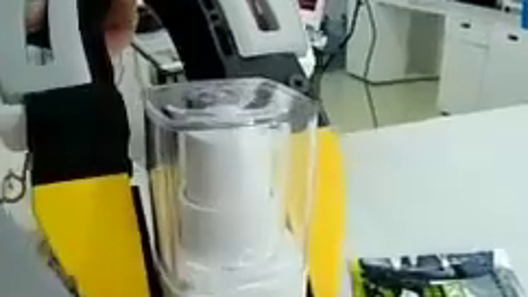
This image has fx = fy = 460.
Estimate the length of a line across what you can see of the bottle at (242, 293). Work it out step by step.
Physical size: about 2.7 cm
Edge pixels: (162, 293), (306, 293)
Size in the image = 306 - 162 = 144 px
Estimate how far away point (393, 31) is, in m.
3.44
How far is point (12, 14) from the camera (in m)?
0.10
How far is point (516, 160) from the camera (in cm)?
58.0
